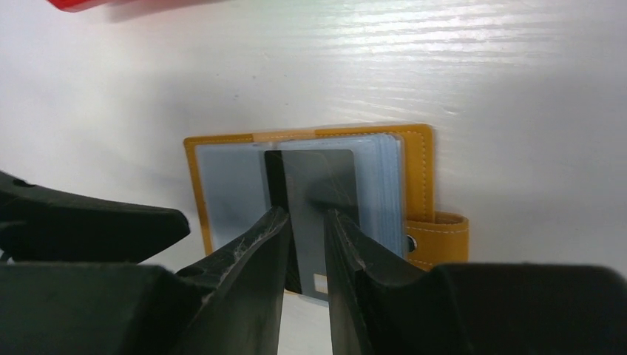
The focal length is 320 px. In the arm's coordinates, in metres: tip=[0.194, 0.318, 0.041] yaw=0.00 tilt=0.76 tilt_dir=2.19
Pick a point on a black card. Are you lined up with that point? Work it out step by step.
Black card: at (312, 185)
Spot straight below the gripper: (327, 200)
Error right in the picture ≈ -0.009 m
Error up in the picture ≈ 0.007 m
Picture right, in the arm's axes = (cos(yaw), sin(yaw)) = (cos(0.00), sin(0.00)) = (1.000, 0.000)
Picture up, in the arm's axes = (-sin(yaw), cos(yaw)) = (0.000, 1.000)
Move = error right × picture right + error up × picture up = -0.009 × (1.000, 0.000) + 0.007 × (0.000, 1.000) = (-0.009, 0.007) m
Target = tip + move = (0.194, 0.318) + (-0.009, 0.007) = (0.185, 0.325) m
Distance to move = √((-0.009)² + 0.007²) = 0.011 m
Lined up (within 0.02 m)? 0.011 < 0.02, so yes
